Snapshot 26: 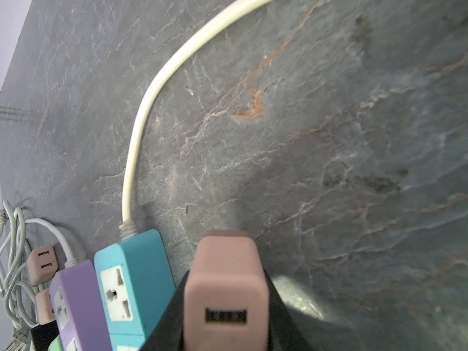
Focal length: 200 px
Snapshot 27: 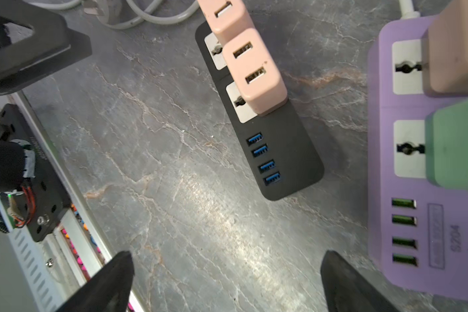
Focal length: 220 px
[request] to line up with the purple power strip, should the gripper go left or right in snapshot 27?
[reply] right
